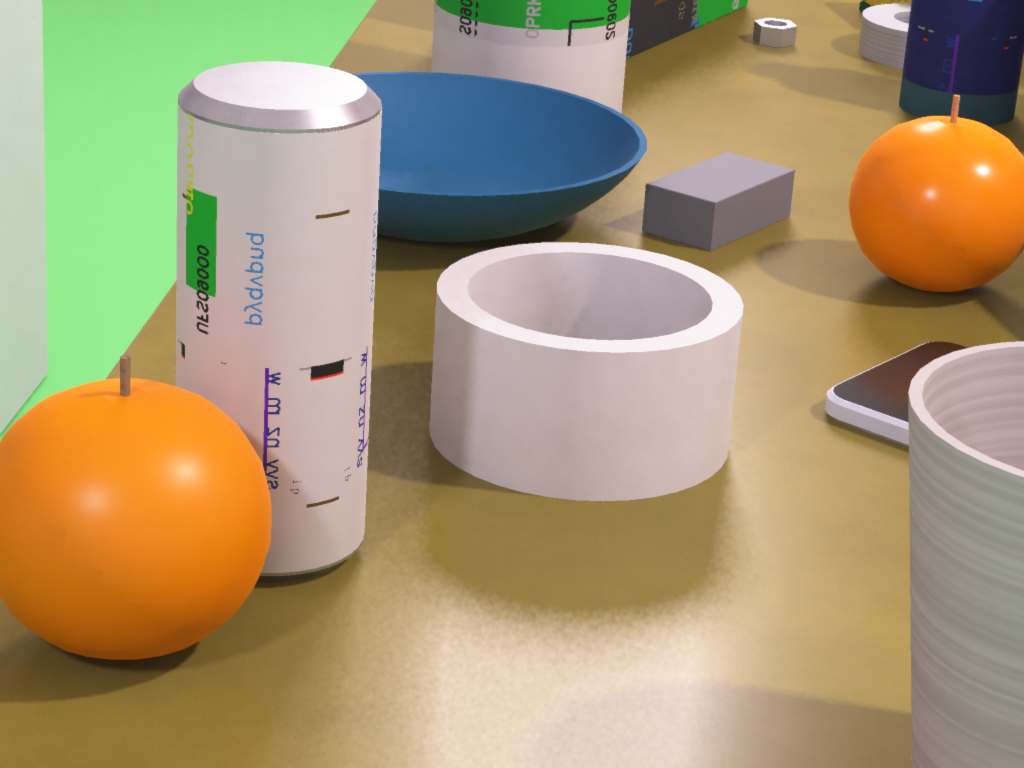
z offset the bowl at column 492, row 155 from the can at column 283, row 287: 37.9 cm
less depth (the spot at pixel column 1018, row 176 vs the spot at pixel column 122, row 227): the spot at pixel column 1018, row 176
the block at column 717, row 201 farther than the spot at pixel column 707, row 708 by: 31.5 cm
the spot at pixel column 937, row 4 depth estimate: 109.7 cm
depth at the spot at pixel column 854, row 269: 91.9 cm
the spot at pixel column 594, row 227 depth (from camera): 94.6 cm
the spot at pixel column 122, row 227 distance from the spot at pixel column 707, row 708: 237.8 cm
